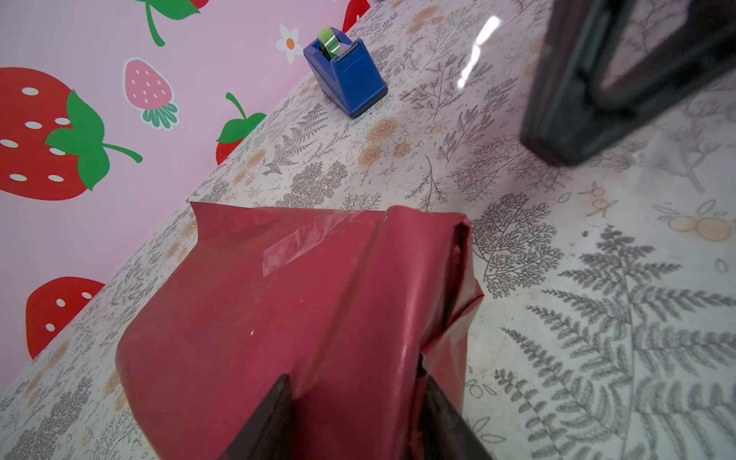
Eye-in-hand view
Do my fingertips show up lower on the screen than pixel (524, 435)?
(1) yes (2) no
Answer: 2
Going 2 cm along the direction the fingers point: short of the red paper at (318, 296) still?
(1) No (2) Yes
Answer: 2
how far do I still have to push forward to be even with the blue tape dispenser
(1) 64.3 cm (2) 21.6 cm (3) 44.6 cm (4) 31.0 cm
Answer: 4
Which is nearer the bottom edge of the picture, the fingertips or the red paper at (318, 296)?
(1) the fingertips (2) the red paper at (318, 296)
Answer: 1
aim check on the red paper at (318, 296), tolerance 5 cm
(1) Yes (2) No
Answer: 1
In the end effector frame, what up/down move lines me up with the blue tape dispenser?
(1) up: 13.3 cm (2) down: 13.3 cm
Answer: 1
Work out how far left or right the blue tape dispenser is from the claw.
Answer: Left: 1.8 cm.
